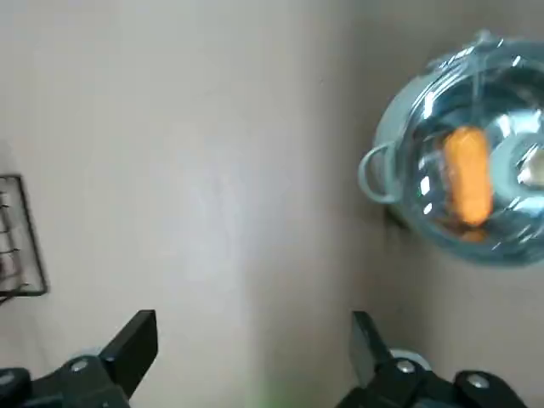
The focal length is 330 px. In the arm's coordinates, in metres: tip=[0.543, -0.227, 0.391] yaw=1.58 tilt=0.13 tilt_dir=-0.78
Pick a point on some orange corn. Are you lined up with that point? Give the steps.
Orange corn: at (465, 146)
Where the gripper would land: (295, 187)
Error right in the picture ≈ 0.203 m
Error up in the picture ≈ 0.071 m
Picture right, in the arm's axes = (cos(yaw), sin(yaw)) = (cos(1.58), sin(1.58)) = (-0.009, 1.000)
Picture up, in the arm's axes = (-sin(yaw), cos(yaw)) = (-1.000, -0.009)
Move = error right × picture right + error up × picture up = 0.203 × (-0.009, 1.000) + 0.071 × (-1.000, -0.009) = (-0.073, 0.202) m
Target = tip + move = (0.543, -0.227) + (-0.073, 0.202) = (0.470, -0.025) m
Distance to move = √((-0.073)² + 0.202²) = 0.215 m
Lined up (within 0.02 m)? 0.215 ≥ 0.02, so no
